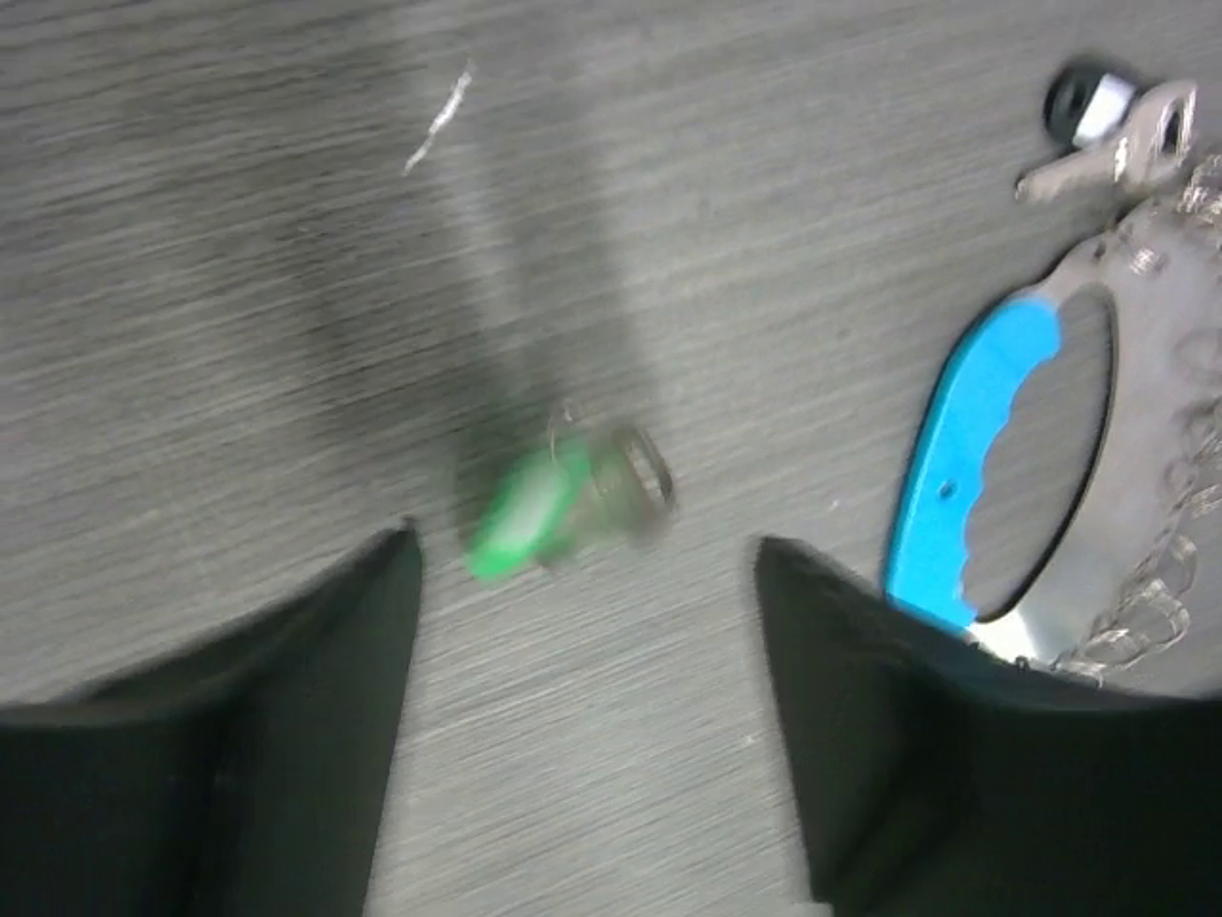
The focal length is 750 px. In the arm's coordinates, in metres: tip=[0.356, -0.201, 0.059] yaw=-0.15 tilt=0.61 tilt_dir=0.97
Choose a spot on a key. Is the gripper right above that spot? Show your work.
Key: pixel (1148, 148)
Spot straight below the gripper: (546, 480)
Error right in the image ≈ 0.174 m
Error up in the image ≈ 0.082 m
Image right, in the arm's axes = (cos(yaw), sin(yaw)) = (cos(-0.15), sin(-0.15)) = (0.989, -0.149)
Image up, in the arm's axes = (-sin(yaw), cos(yaw)) = (0.149, 0.989)
Move = error right · image right + error up · image up = 0.174 · (0.989, -0.149) + 0.082 · (0.149, 0.989) = (0.184, 0.055) m
New position = tip + move = (0.356, -0.201) + (0.184, 0.055) = (0.540, -0.146) m
Length of the move = √(0.184² + 0.055²) = 0.192 m
Lined up (within 0.02 m)? 0.192 ≥ 0.02, so no
